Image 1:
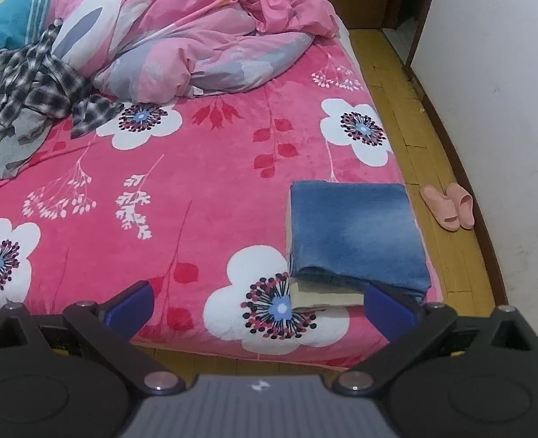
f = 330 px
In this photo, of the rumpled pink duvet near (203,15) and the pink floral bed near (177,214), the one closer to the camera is the pink floral bed.
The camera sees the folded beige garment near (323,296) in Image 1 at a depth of 52.0 cm.
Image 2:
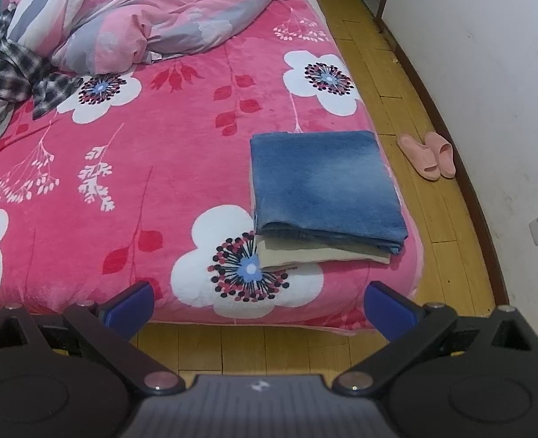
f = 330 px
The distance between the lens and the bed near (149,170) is 62.4 cm.
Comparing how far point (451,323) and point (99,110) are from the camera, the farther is point (99,110).
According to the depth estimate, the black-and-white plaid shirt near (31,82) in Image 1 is 70.4 cm from the camera.
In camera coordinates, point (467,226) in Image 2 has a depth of 118.1 cm.
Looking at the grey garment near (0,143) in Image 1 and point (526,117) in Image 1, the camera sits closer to the grey garment near (0,143) in Image 1.
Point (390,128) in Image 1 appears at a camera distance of 163.2 cm.
